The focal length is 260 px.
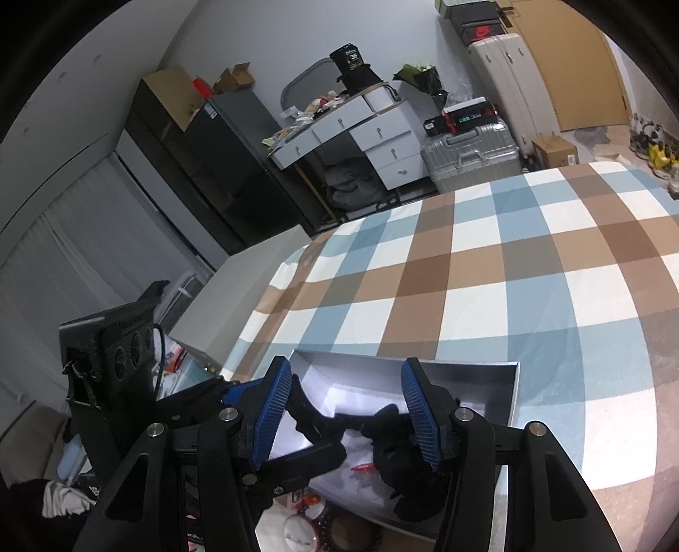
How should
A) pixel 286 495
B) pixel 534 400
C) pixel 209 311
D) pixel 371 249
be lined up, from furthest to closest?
1. pixel 209 311
2. pixel 371 249
3. pixel 286 495
4. pixel 534 400

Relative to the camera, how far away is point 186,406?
0.513ft

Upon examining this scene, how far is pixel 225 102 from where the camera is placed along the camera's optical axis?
1.398 m

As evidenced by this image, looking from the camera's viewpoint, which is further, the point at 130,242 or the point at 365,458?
the point at 130,242

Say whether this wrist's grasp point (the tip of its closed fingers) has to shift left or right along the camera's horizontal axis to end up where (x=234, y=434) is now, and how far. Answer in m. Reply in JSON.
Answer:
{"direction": "left", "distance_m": 0.035}

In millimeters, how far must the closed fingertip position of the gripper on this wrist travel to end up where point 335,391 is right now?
130

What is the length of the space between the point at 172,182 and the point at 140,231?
3.130ft

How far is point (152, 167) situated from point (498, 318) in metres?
3.230

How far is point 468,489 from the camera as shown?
4.8cm

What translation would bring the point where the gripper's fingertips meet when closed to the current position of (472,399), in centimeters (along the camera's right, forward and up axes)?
(8.7, 2.9, -3.7)

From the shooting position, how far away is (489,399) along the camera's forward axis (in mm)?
149

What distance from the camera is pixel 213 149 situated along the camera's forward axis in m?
1.647

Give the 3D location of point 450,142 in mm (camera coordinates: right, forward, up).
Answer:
(478, 985, 696)

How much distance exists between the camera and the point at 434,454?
0.070 metres

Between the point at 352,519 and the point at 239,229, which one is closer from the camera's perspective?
the point at 352,519

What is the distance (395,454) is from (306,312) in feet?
0.899

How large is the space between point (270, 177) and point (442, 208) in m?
1.684

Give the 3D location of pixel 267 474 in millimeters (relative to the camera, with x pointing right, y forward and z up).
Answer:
(-35, 92, -78)

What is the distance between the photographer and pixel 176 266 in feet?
9.454

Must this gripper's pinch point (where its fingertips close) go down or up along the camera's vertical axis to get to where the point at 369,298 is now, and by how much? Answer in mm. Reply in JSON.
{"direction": "up", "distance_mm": 32}

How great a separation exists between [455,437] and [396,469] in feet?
0.271

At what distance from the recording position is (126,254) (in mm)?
2393

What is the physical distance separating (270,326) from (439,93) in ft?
5.408

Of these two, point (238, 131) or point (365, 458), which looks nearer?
point (365, 458)

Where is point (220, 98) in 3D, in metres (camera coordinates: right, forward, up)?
(-0.927, 1.360, 1.448)

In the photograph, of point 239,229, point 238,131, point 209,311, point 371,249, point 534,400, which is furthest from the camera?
point 239,229

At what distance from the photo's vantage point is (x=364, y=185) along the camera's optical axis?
171.1cm
